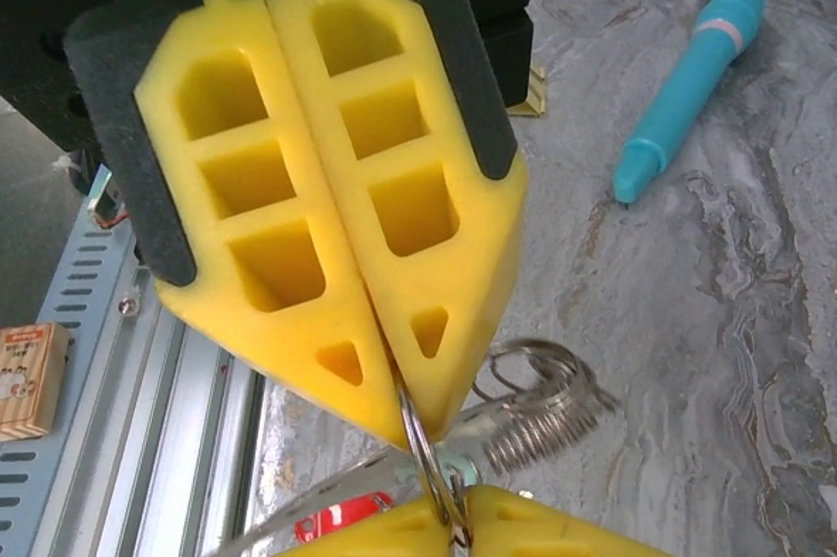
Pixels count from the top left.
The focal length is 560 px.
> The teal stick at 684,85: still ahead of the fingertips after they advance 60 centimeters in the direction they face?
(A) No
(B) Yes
A
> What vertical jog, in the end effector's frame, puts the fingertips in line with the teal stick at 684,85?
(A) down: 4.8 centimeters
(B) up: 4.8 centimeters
B
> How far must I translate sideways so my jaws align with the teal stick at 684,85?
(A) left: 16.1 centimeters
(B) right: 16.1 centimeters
B
